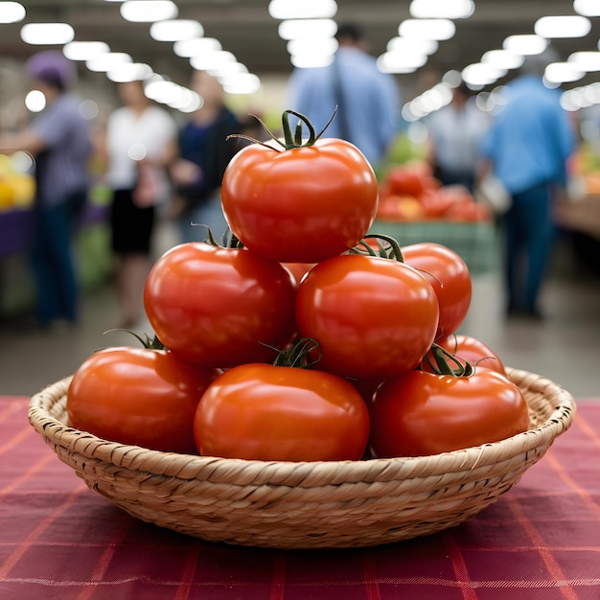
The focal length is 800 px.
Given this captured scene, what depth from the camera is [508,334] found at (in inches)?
206

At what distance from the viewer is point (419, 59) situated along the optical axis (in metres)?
19.3

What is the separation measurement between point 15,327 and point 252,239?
499 cm

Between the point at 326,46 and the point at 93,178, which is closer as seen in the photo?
the point at 93,178

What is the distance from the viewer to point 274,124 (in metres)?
8.91

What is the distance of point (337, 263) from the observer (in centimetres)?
88

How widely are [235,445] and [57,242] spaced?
4.97 meters

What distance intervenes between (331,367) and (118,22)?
1431 centimetres

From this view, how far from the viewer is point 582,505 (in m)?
0.95

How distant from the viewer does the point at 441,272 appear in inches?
40.1

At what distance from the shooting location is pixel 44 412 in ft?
2.99

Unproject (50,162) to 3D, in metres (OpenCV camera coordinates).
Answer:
(-1.60, -0.88, 5.11)

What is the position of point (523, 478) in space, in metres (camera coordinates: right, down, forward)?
(0.30, 0.24, 1.06)

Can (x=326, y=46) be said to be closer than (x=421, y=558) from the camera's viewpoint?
No

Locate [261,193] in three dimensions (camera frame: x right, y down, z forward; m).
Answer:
(-0.04, -0.12, 0.88)

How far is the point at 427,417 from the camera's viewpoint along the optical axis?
0.83m

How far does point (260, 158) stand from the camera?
2.94 feet

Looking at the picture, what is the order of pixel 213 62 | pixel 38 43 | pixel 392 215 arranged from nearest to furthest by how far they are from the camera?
pixel 392 215, pixel 38 43, pixel 213 62

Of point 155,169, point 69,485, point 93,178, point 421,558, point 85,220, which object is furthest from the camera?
point 93,178

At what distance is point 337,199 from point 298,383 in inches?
8.6

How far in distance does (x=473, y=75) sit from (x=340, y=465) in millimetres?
22546

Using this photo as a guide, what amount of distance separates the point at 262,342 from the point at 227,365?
66mm

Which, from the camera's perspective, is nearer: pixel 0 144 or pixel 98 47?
pixel 0 144
